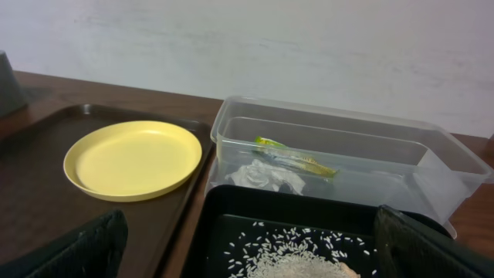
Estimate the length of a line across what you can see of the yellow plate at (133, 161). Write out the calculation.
True size ≈ 18.0 cm
Opposite edges: (64, 161), (198, 161)
Size in pixels = 198 - 64 = 134 px
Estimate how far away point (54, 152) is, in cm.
37.7
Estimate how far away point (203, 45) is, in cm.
55.5
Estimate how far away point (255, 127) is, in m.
0.379
